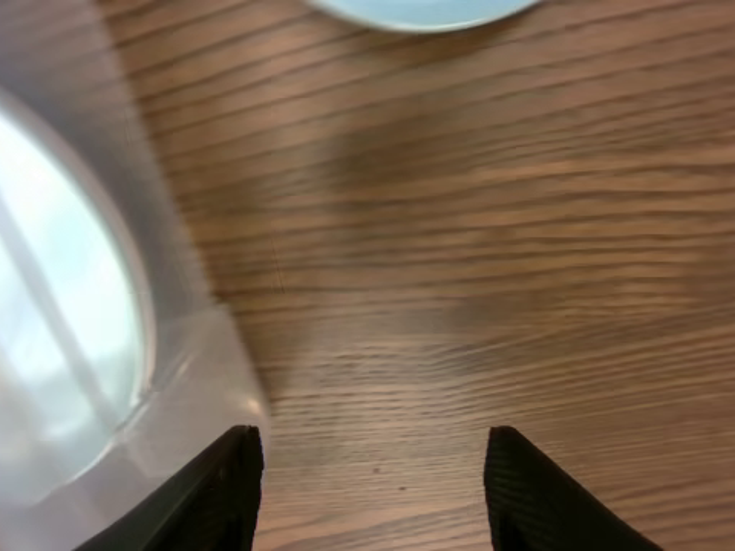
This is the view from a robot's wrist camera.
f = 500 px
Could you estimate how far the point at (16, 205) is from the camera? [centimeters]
Approx. 18.4cm
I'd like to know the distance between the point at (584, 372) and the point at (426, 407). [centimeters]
Approx. 7.2cm
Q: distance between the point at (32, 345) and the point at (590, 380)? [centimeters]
Approx. 24.1cm
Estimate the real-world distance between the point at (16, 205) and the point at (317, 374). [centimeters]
Approx. 13.6cm
